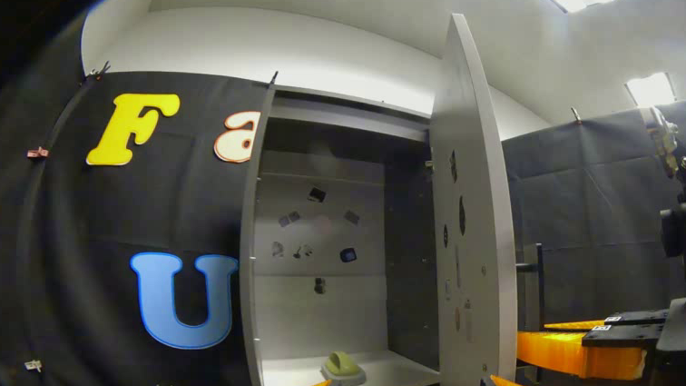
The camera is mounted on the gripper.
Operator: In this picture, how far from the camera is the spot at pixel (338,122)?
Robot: 585 mm
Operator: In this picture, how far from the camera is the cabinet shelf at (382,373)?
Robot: 486 mm
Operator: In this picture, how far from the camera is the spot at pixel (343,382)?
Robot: 431 mm
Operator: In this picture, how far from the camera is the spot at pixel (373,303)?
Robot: 733 mm
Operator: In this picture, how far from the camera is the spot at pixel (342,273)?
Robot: 740 mm
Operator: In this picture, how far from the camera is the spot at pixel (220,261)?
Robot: 746 mm
